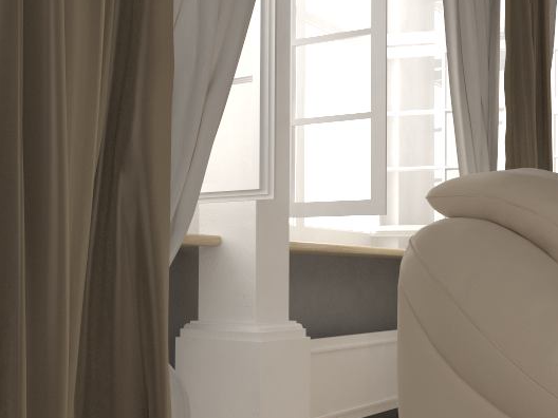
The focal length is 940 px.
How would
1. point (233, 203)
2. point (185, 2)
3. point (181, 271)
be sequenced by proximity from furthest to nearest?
point (181, 271)
point (233, 203)
point (185, 2)

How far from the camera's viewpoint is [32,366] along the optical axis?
130 centimetres

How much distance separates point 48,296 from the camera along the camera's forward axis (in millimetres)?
1316

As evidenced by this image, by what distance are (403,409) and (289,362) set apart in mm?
1114

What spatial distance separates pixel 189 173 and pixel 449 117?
3.06 meters

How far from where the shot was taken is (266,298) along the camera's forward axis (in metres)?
2.78

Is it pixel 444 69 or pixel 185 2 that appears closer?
pixel 185 2

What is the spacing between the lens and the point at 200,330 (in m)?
2.76

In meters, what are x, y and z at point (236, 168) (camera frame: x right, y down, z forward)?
(-0.13, -0.12, 2.78)

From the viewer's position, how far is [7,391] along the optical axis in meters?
1.26

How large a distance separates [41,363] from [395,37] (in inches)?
142

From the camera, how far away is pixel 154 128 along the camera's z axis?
1.61 m

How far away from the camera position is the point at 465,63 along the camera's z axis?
3.30m

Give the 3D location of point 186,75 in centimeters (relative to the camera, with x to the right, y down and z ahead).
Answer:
(-18, -26, 185)

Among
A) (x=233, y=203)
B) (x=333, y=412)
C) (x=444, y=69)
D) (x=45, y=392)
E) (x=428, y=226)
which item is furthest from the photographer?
(x=444, y=69)

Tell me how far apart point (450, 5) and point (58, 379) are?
2243 millimetres

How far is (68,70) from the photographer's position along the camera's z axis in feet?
4.60

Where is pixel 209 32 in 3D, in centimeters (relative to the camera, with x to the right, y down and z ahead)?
(-14, -35, 187)

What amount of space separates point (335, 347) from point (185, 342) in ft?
3.58

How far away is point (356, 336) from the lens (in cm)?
392

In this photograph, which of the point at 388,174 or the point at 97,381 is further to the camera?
the point at 388,174

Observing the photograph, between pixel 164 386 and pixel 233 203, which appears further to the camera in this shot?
pixel 233 203

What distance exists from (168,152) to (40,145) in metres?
0.35
